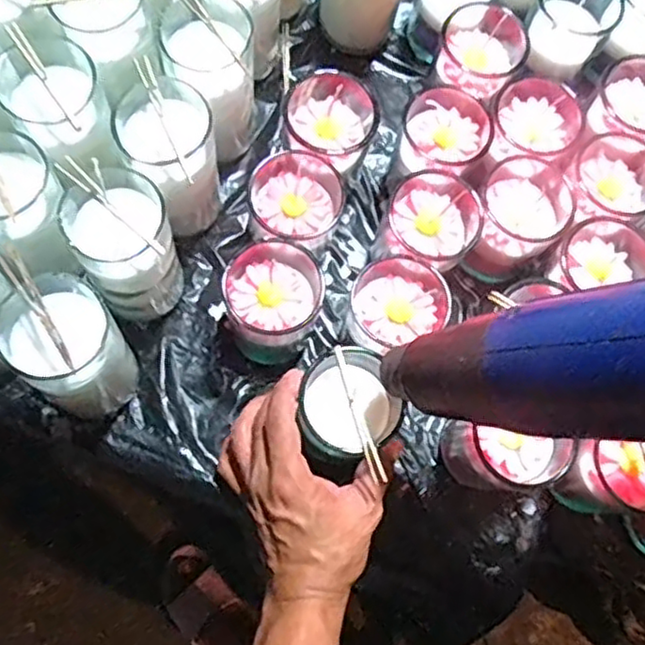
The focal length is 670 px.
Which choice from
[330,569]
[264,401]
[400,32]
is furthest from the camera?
[400,32]

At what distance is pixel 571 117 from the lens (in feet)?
1.807

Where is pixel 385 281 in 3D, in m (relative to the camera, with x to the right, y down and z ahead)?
(0.046, -0.030, 0.498)

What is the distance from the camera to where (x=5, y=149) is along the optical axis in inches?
18.28

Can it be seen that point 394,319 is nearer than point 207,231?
Yes

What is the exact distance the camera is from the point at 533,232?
524 mm

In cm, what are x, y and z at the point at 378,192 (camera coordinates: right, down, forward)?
(4.9, -11.5, 59.5)

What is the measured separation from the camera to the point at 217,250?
1.841 feet

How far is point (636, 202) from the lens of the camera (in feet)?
1.762

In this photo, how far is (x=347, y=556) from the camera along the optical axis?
43.0 cm

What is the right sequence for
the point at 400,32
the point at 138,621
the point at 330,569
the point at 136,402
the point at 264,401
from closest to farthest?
the point at 330,569 → the point at 264,401 → the point at 136,402 → the point at 400,32 → the point at 138,621

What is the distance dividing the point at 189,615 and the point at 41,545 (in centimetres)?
28.3

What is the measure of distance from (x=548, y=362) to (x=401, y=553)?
0.270m

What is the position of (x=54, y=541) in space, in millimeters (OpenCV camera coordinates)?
(-461, 376, 1158)

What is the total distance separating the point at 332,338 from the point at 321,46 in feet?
0.913

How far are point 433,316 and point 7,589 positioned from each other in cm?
97.6

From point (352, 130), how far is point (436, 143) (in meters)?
0.067

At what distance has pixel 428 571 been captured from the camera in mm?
517

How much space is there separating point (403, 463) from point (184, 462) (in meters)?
0.168

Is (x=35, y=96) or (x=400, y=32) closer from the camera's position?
(x=35, y=96)

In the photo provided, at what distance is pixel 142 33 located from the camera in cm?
50.4

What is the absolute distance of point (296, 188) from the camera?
19.77 inches

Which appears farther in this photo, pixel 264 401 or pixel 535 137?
pixel 535 137
